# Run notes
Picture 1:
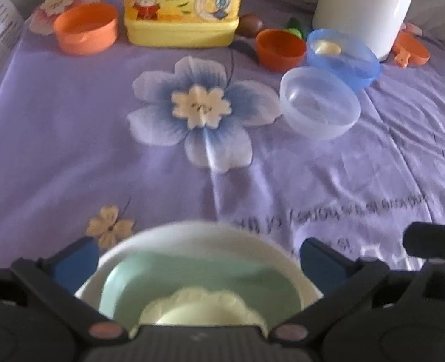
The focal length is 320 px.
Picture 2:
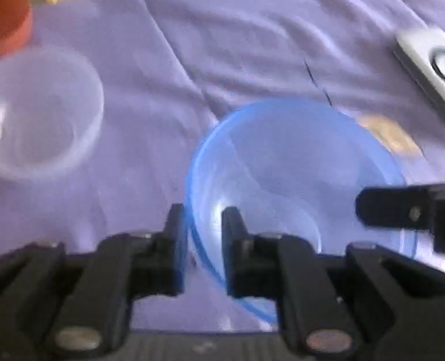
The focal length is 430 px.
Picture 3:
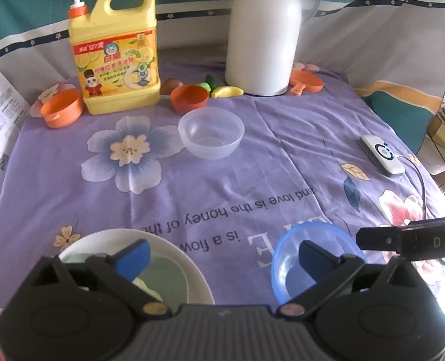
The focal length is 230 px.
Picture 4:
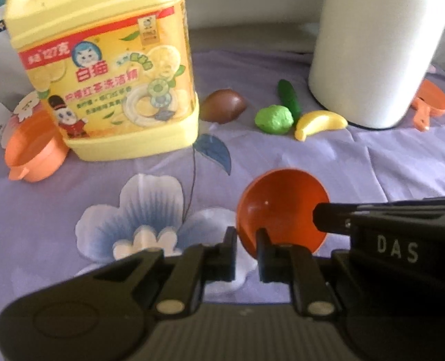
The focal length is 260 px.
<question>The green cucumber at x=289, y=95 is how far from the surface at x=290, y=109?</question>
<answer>2.6 cm</answer>
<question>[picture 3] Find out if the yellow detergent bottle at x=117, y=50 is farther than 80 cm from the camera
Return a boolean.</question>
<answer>False</answer>
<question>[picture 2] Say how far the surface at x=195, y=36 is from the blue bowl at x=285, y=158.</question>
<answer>17.3 cm</answer>
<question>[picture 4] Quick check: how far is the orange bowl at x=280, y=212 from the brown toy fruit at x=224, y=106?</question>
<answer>15.8 cm</answer>
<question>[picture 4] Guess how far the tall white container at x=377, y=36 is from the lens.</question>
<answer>18.7 cm</answer>
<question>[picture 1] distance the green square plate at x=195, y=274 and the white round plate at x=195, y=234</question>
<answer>3.1 cm</answer>
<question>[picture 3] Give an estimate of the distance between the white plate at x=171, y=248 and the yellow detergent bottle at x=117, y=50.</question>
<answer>31.6 cm</answer>
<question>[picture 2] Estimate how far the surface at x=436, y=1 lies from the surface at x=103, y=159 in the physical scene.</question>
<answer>36.3 cm</answer>
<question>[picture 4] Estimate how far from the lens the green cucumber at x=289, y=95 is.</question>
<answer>28.7 cm</answer>
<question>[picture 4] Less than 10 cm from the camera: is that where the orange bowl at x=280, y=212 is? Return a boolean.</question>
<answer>False</answer>
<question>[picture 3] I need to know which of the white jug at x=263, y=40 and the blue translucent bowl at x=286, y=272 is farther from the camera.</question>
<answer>The white jug</answer>
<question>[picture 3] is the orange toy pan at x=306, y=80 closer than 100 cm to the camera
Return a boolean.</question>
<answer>True</answer>
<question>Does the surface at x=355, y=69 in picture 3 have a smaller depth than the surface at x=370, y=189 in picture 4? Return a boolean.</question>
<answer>False</answer>
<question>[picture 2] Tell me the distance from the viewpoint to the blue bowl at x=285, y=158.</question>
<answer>18.9 cm</answer>
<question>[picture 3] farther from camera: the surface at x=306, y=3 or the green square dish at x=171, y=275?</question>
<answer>The surface at x=306, y=3</answer>
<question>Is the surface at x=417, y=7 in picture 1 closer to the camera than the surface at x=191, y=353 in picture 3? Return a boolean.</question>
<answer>False</answer>
